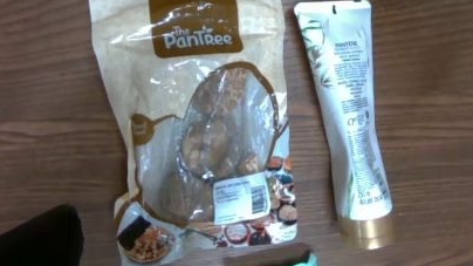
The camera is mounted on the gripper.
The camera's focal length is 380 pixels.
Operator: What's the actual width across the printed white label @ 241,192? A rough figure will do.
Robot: ~0.05 m
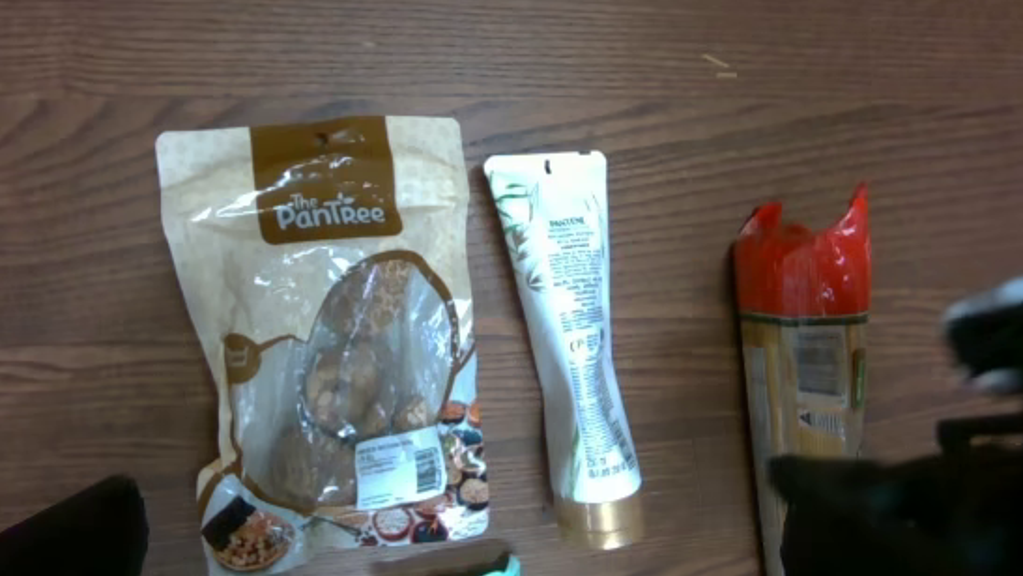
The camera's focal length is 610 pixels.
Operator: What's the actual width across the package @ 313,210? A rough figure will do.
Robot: ~0.13 m
